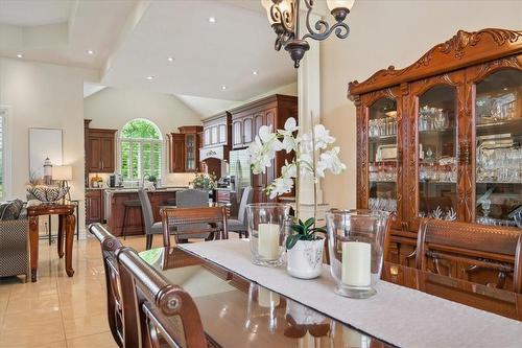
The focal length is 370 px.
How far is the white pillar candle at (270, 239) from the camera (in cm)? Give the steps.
Edges: (269, 223), (269, 259)
Physical size ≈ 15.1 cm
Size in the image = 259 − 223 = 36 px
Depth = focal length × physical size ÷ size in the image = 370 × 15.1 ÷ 36 = 155.2 cm
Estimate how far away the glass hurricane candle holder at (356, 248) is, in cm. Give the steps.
Edges: (356, 209), (356, 298)
Physical size ≈ 27.9 cm
Size in the image = 298 − 209 = 89 px
Depth = focal length × physical size ÷ size in the image = 370 × 27.9 ÷ 89 = 116.0 cm
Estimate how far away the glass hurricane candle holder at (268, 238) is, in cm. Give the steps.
Edges: (268, 202), (268, 265)
Physical size ≈ 26.2 cm
Size in the image = 265 − 202 = 63 px
Depth = focal length × physical size ÷ size in the image = 370 × 26.2 ÷ 63 = 153.9 cm
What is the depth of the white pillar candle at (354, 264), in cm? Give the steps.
Edges: (356, 241), (356, 287)
Physical size ≈ 14.1 cm
Size in the image = 287 − 241 = 46 px
Depth = focal length × physical size ÷ size in the image = 370 × 14.1 ÷ 46 = 113.4 cm
